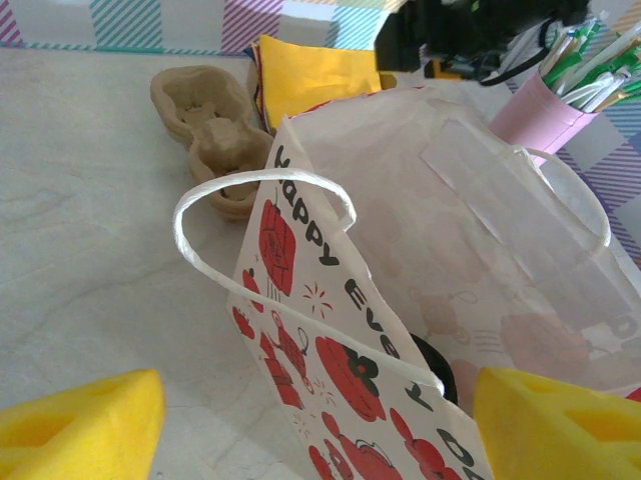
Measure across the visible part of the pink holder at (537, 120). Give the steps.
Real size ≈ 9.8 cm
Opposite edges: (510, 99), (568, 139)
Size in pixels = sqrt((568 - 510)^2 + (139 - 99)^2) = 70 px
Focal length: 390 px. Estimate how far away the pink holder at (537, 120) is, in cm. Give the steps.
Depth = focal length * real size / size in pixels = 390 * 9.8 / 70 = 54.6 cm
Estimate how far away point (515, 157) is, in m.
0.23
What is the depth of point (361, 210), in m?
0.34
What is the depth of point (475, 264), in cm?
28.2
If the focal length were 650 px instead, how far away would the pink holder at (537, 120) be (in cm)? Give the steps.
Depth = focal length * real size / size in pixels = 650 * 9.8 / 70 = 91.0 cm
